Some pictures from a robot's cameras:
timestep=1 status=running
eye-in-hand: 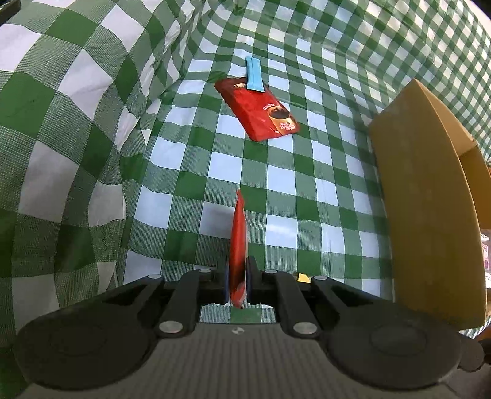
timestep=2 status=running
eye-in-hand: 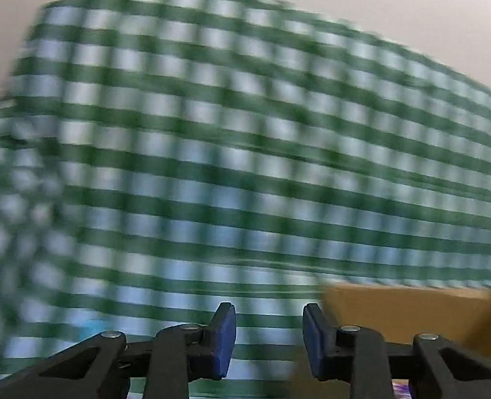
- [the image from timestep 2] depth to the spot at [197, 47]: 49.4 centimetres
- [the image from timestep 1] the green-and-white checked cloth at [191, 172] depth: 21.4 centimetres
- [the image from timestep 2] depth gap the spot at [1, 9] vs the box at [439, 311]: 18.4 centimetres
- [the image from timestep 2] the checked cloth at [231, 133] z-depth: 51.8 centimetres
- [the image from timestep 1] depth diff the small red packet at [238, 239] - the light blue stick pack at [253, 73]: -15.0 centimetres
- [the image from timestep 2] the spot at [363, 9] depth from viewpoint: 66.0 centimetres
